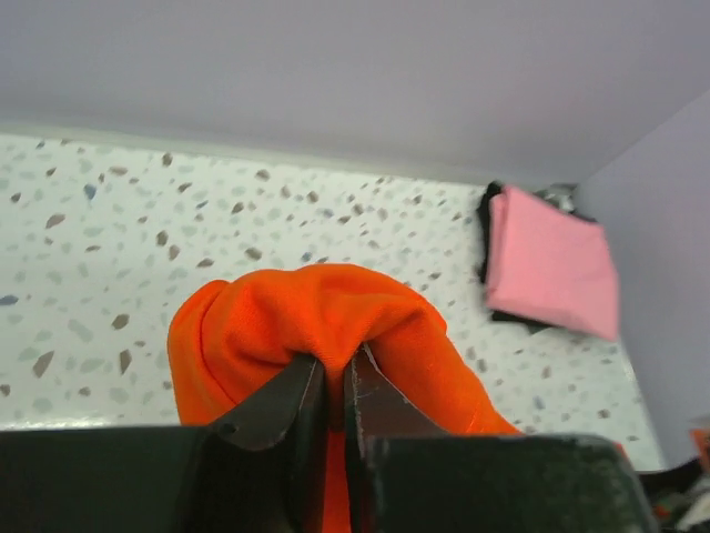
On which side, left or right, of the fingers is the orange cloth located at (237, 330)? Left, as far as I can tell.
